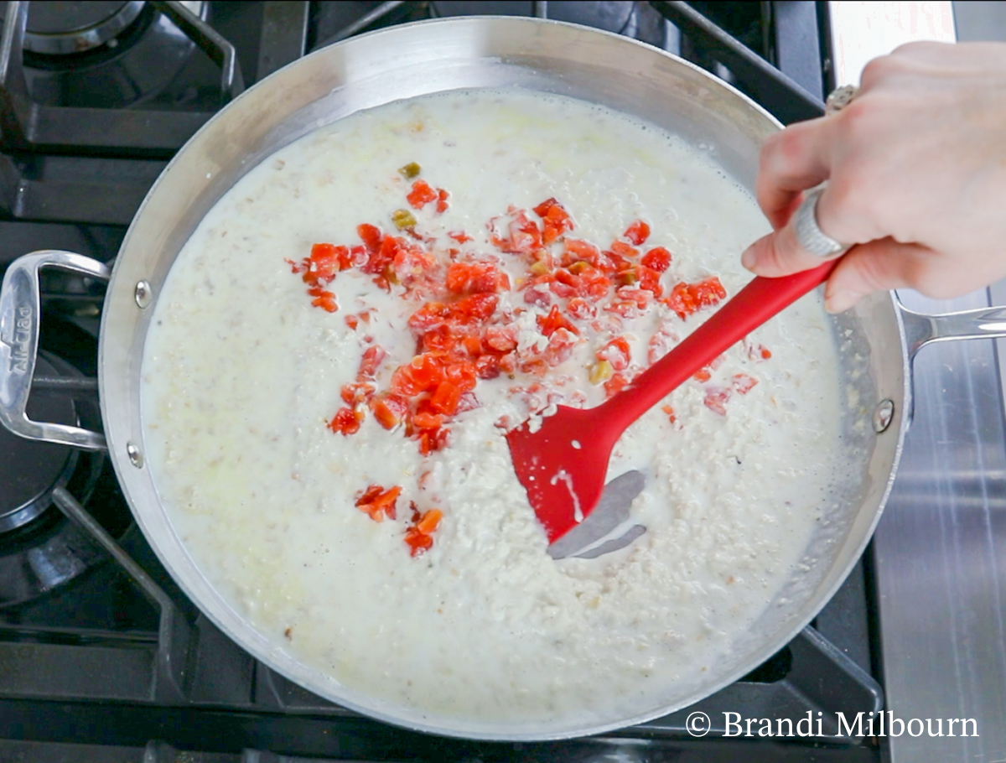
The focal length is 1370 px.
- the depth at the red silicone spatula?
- It's 567 mm away.
